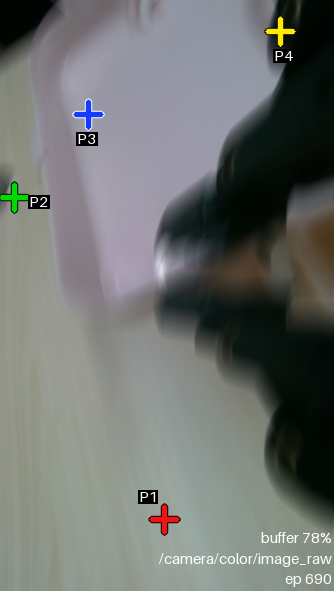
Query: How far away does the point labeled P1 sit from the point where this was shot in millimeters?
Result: 174
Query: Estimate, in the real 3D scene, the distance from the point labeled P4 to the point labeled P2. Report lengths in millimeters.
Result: 323
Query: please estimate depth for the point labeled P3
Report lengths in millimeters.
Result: 206
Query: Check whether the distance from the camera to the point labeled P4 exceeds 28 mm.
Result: yes
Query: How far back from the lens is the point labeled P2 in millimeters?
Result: 319
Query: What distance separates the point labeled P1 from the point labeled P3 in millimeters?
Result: 261
